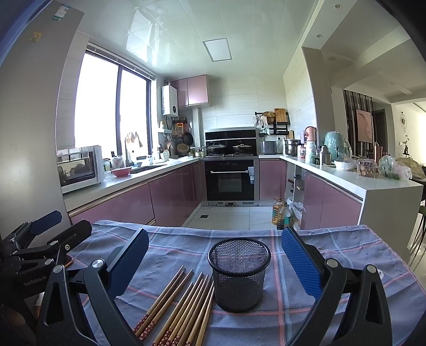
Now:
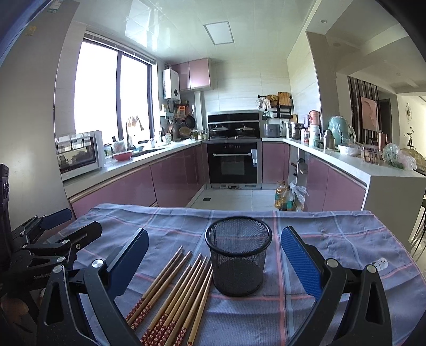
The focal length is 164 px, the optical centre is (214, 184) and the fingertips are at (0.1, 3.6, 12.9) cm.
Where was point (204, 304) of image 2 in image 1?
[207, 320]
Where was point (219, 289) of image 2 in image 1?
[221, 306]
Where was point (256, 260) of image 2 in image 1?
[256, 279]
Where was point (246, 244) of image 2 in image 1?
[245, 263]
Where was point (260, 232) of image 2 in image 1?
[259, 252]
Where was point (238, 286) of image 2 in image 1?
[239, 302]
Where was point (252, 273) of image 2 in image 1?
[251, 290]
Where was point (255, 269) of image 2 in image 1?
[255, 287]
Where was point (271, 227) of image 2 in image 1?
[269, 247]
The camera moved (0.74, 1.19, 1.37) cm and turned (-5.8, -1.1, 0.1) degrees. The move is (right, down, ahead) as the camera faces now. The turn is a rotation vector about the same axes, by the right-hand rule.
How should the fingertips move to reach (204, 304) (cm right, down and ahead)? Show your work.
Same point in image 1: (207, 320)
Lens distortion: too large to triangulate
Depth by eye: about 18.6 cm
Right of the camera: about -1.4 cm
Down from the camera: about 17.1 cm
From the fingertips = (right, down, depth) - fingertips = (-1.4, 17.1, 18.6) - (0.1, 3.6, 12.9) = (-1.5, 13.5, 5.7) cm
Is that point where the fingertips would close? no
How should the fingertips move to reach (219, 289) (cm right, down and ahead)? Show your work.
Same point in image 1: (221, 306)
Lens distortion: too large to triangulate
Depth by eye: about 21.2 cm
Right of the camera: about 0.9 cm
Down from the camera: about 16.1 cm
From the fingertips = (right, down, depth) - fingertips = (0.9, 16.1, 21.2) - (0.1, 3.6, 12.9) = (0.8, 12.5, 8.3) cm
Is that point where the fingertips would close? no
